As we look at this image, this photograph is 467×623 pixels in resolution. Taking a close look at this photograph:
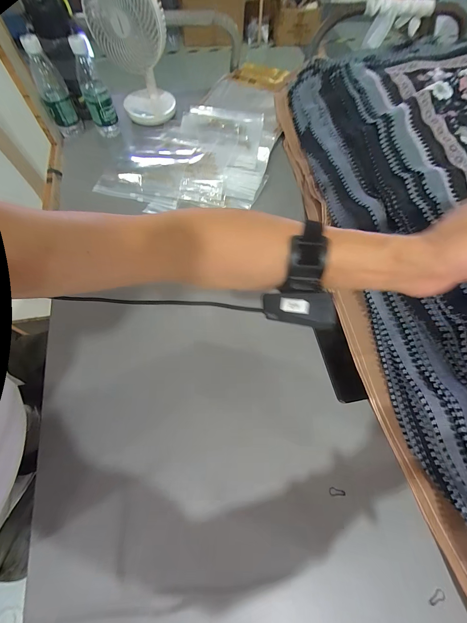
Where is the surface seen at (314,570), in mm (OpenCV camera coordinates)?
(101, 324, 323)

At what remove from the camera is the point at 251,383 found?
0.434m

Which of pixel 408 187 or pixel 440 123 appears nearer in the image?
pixel 408 187

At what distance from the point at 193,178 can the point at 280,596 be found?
69.6 centimetres

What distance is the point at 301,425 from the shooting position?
40.1 centimetres

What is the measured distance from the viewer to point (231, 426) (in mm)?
420

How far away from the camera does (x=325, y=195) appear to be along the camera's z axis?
53.0 centimetres

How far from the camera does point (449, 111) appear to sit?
18.82 inches

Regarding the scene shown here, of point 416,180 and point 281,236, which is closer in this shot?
point 281,236

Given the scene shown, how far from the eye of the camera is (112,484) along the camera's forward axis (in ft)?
1.170

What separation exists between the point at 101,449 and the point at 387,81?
0.854 metres

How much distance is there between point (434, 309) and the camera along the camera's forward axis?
35.8 centimetres

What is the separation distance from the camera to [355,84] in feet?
1.748

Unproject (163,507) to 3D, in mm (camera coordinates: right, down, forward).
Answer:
(-95, 268, 353)

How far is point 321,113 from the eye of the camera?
56.3 cm

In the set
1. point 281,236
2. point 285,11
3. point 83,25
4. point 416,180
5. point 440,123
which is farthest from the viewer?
point 285,11

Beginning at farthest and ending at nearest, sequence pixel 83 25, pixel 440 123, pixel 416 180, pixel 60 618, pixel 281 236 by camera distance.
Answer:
pixel 83 25
pixel 440 123
pixel 416 180
pixel 60 618
pixel 281 236

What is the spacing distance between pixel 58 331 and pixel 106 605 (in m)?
0.351

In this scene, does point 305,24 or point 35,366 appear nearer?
point 35,366

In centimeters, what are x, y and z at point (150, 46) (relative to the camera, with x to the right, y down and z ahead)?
(-17.5, -56.2, 54.7)

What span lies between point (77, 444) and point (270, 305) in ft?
1.180

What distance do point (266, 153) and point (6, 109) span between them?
1.971ft

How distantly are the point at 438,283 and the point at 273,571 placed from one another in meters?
0.384
